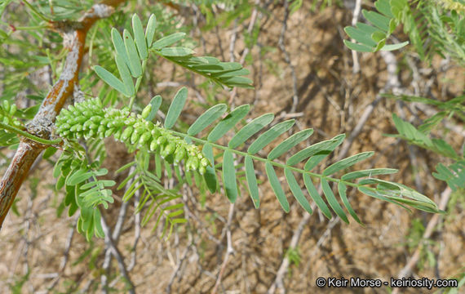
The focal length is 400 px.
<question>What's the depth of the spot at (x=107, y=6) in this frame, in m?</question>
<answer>0.158</answer>
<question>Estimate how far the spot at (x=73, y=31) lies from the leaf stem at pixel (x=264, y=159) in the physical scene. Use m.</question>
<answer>0.089</answer>
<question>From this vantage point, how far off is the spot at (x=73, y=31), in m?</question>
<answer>0.148</answer>
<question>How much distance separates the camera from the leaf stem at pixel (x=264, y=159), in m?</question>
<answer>0.115</answer>
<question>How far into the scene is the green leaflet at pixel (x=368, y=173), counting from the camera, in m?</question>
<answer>0.115</answer>
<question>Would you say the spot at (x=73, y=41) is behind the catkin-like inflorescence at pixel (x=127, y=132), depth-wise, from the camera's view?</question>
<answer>Yes.</answer>
